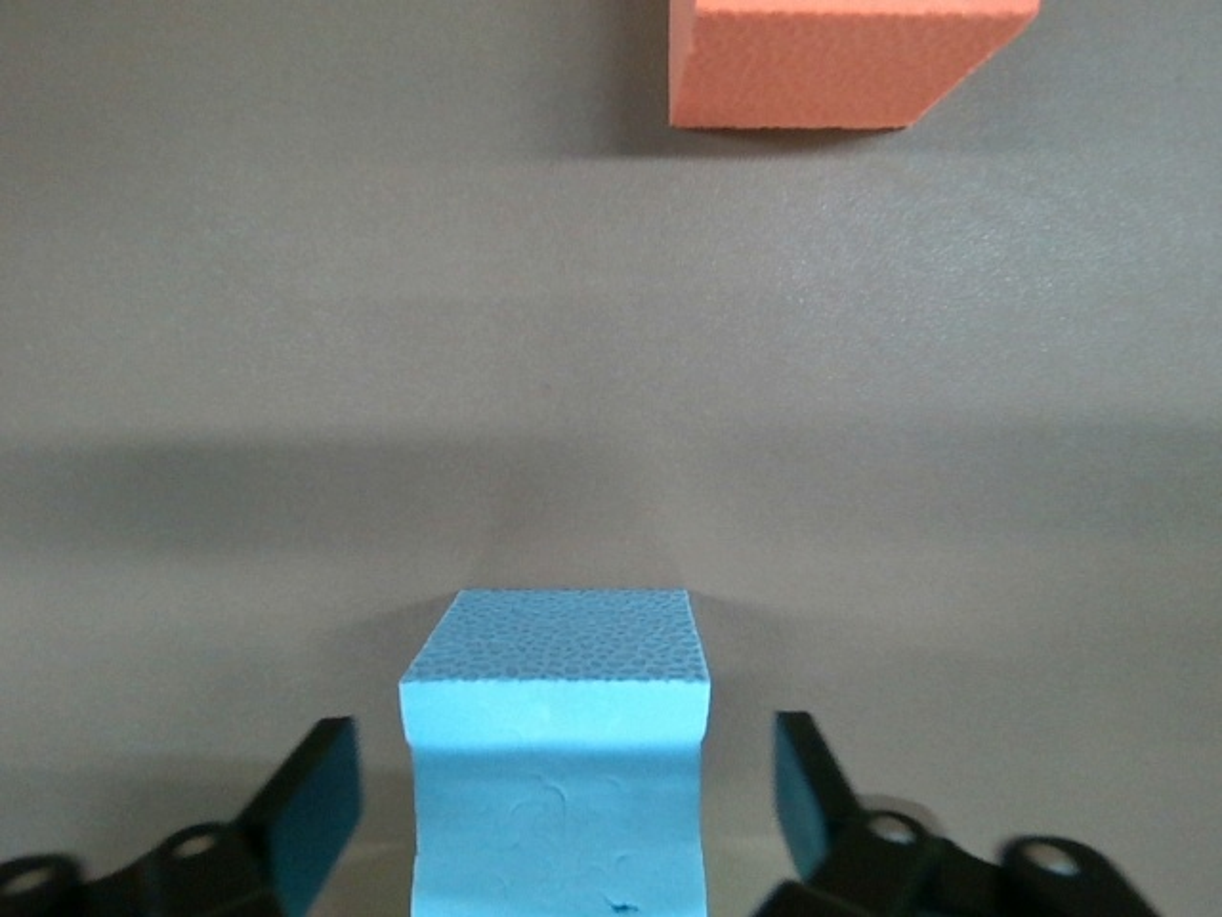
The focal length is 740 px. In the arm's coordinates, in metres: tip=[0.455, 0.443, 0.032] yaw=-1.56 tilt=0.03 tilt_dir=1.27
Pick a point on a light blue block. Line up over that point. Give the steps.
Light blue block: at (554, 765)
Spot straight below the gripper: (566, 730)
Gap right in the image: about 0.000 m
Gap up in the image: about 0.006 m, ignoring height (the point only appears below the landing spot because of the viewpoint)
Image right, in the arm's axes = (cos(yaw), sin(yaw)) = (cos(-1.56), sin(-1.56)) = (0.011, -1.000)
Image up, in the arm's axes = (-sin(yaw), cos(yaw)) = (1.000, 0.011)
Move = gap right * image right + gap up * image up = 0.000 * (0.011, -1.000) + 0.006 * (1.000, 0.011) = (0.006, 0.000) m
Goal = tip + move = (0.455, 0.443) + (0.006, 0.000) = (0.461, 0.443) m
Distance to move = sqrt(0.006^2 + 0.000^2) = 0.006 m
Lined up to begin with (within 0.02 m)? 0.006 < 0.02, so yes
